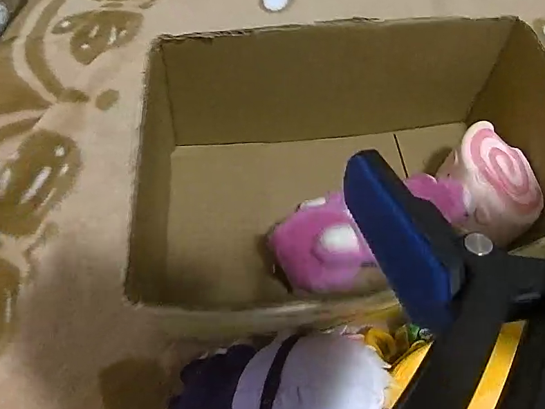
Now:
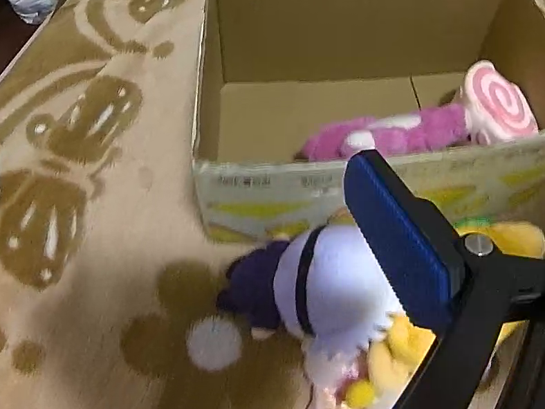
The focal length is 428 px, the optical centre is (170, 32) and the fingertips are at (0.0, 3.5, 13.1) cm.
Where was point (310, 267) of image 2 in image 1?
[279, 382]
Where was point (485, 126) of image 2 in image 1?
[485, 200]
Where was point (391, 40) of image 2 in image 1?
[374, 96]
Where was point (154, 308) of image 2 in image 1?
out of view
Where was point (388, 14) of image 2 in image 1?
[372, 67]
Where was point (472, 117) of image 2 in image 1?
[471, 189]
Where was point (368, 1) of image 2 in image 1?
[348, 52]
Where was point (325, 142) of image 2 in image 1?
[295, 238]
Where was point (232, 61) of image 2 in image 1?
[184, 122]
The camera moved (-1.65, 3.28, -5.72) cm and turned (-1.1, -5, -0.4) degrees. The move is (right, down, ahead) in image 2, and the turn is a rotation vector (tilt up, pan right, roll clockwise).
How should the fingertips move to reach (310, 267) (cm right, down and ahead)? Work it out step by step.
In image 1: (279, 382)
Lens distortion: too large to triangulate
Depth ~ 18.2 cm
Right of the camera ~ 7.0 cm
Down from the camera ~ 11.7 cm
From the fingertips = (right, down, depth) - fingertips = (7.0, 11.7, 18.2) - (0.0, 3.5, 13.1) = (7.0, 8.2, 5.1) cm
Would the fingertips close on that exact spot? no
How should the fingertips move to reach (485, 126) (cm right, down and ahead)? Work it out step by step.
In image 1: (485, 200)
Lens distortion: too large to triangulate
Depth ~ 22.6 cm
Right of the camera ~ 21.3 cm
Down from the camera ~ 6.3 cm
From the fingertips = (right, down, depth) - fingertips = (21.3, 6.3, 22.6) - (0.0, 3.5, 13.1) = (21.3, 2.8, 9.5) cm
Would the fingertips close on that exact spot? no
